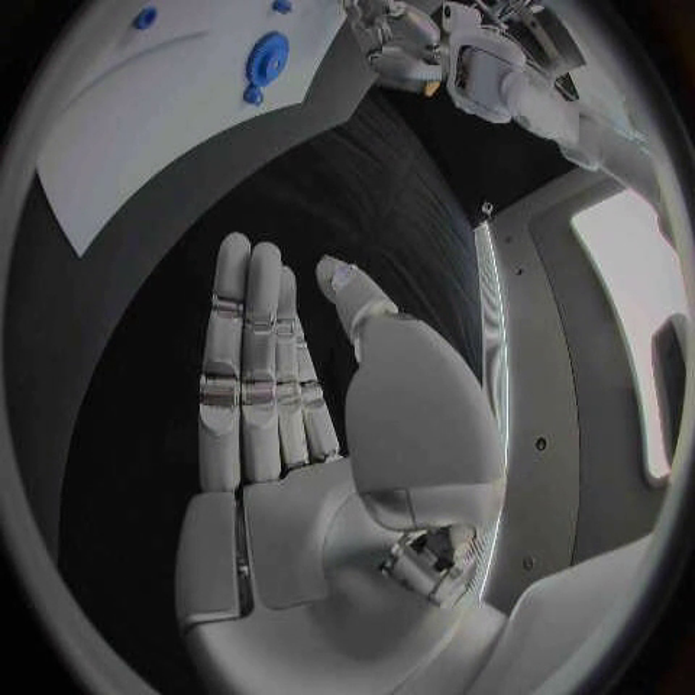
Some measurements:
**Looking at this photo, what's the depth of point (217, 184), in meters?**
0.246

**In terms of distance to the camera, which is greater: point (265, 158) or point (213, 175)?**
point (265, 158)

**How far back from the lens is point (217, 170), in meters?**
0.220

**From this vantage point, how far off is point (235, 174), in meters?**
0.272

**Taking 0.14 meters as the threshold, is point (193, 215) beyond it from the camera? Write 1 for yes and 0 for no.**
1

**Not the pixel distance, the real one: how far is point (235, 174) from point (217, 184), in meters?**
0.044

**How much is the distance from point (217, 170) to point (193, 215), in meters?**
0.070

